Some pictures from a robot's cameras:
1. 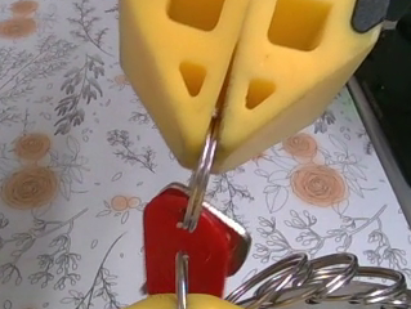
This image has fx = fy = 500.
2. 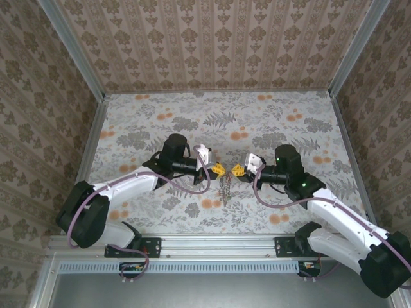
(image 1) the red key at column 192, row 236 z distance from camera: 10.5cm
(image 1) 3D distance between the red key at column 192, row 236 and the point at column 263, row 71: 3.7cm
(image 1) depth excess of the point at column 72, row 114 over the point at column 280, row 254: 8.0cm
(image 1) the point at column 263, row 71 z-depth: 9.2cm
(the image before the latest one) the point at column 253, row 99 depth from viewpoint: 9.5cm
